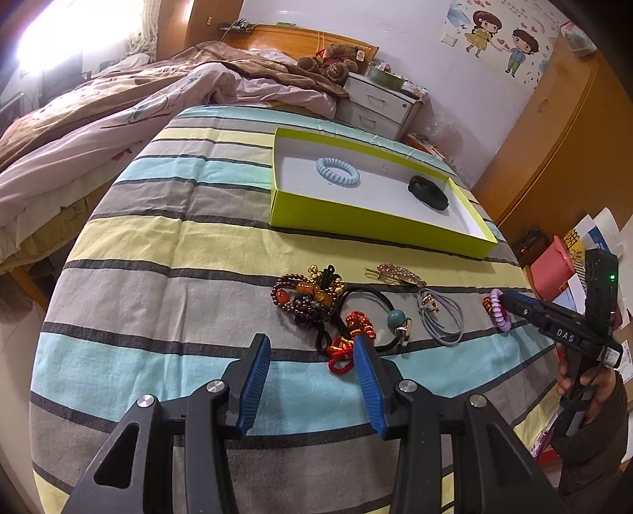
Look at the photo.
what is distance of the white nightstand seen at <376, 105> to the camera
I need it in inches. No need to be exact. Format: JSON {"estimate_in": 40}
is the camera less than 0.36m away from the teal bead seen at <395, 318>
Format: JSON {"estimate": true}
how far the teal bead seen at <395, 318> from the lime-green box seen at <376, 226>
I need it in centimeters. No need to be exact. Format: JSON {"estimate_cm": 8}
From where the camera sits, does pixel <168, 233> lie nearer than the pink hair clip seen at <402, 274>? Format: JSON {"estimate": true}
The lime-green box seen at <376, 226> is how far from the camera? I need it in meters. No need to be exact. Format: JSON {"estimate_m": 0.20}
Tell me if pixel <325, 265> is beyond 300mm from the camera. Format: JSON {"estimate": false}
